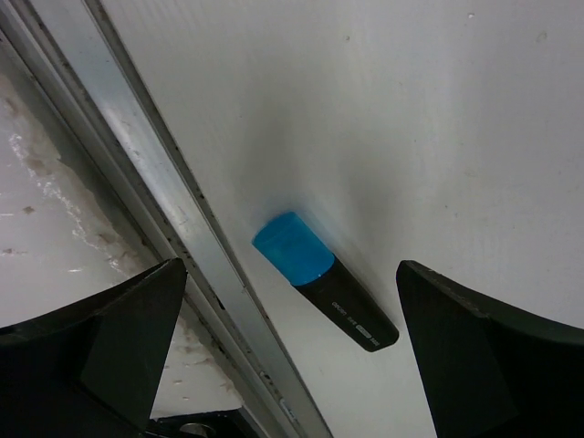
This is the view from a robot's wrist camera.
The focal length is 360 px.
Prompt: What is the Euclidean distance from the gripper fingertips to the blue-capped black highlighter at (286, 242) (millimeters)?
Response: 18mm

